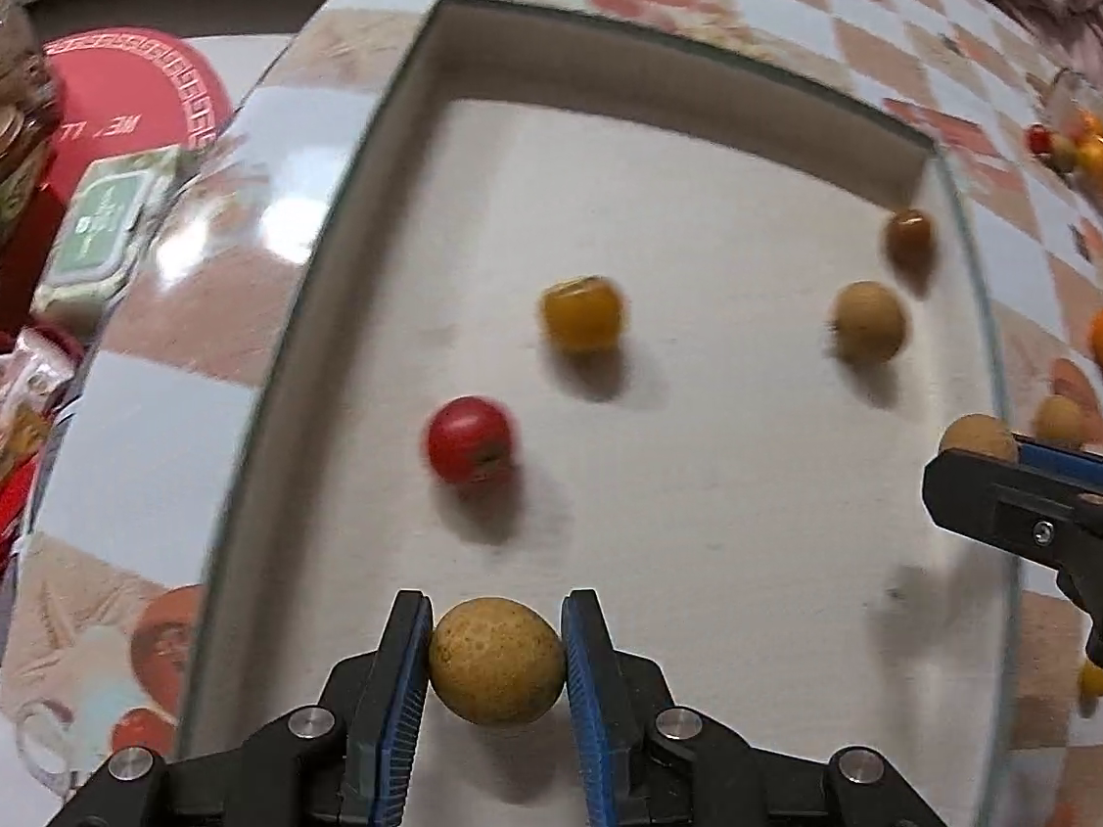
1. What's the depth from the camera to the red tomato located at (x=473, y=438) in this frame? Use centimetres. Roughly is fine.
14
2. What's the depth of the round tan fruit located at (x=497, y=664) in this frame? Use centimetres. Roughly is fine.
10
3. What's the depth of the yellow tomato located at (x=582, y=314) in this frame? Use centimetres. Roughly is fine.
15
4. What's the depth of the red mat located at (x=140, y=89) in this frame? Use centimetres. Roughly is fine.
45
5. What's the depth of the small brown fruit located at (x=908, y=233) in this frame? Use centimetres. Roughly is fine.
18
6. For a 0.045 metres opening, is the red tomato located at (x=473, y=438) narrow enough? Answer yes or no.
yes
